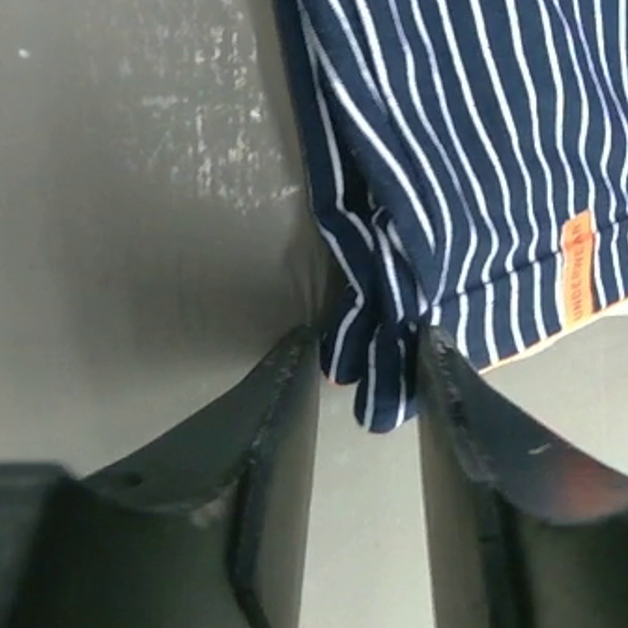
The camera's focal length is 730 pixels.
In the gripper's forward direction, the gap from the tips to the orange tag measures 30 mm.
From the fingertips, the distance to the cloth at column 563, row 14 comes to 79 mm.
Horizontally, the orange tag is offset from the gripper to the right.
